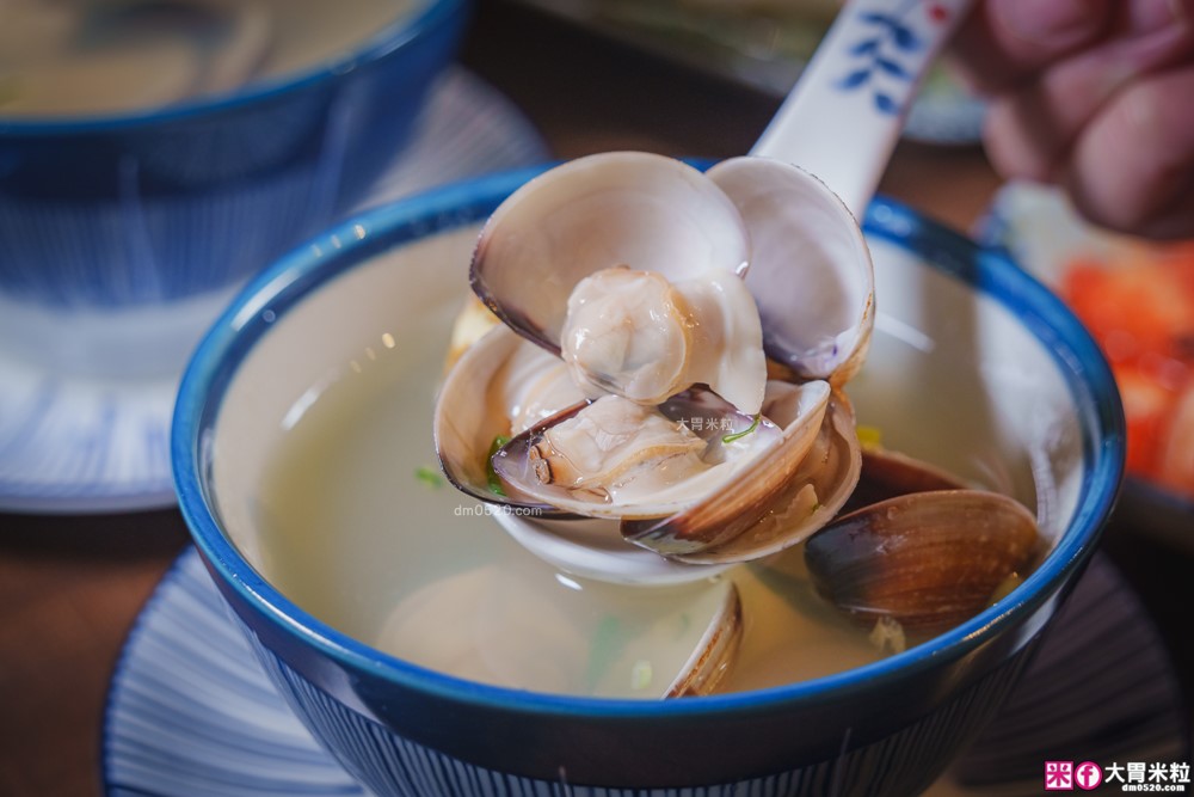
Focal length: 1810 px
Prompt: How long is the open clam shell @ (701,488) at its longest point?
Response: 4.6 cm.

Prompt: how long the white clam shell @ (599,233) is?
Response: 4.2 cm.

Prompt: Looking at this photo, what's the depth of the brown clam shell @ (922,557)?
Response: 26.8 cm.

